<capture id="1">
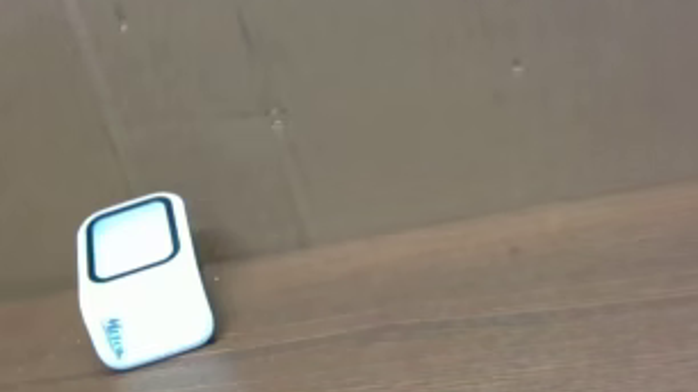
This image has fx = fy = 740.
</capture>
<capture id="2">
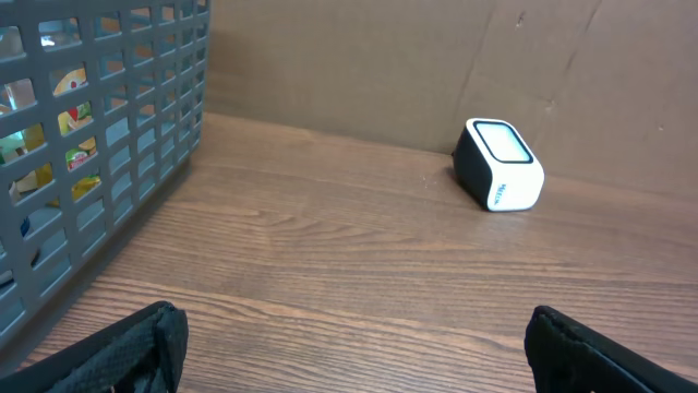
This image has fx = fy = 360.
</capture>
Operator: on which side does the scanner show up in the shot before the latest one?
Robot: Left.
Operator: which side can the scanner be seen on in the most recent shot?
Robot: Right.
